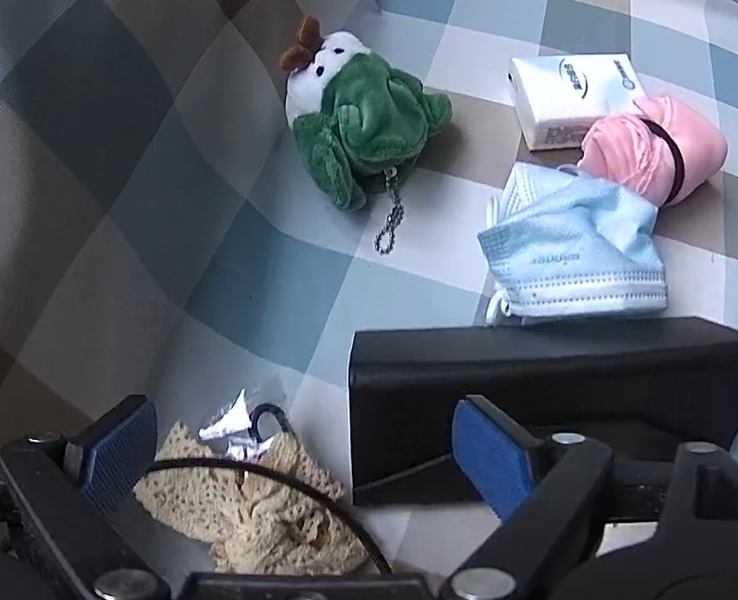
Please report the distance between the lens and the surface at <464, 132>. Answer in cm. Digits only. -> 31.3
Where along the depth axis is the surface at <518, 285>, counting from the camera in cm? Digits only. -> 24.3
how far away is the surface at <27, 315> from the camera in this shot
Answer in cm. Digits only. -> 17.2
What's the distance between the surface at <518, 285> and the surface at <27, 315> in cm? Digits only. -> 18.4
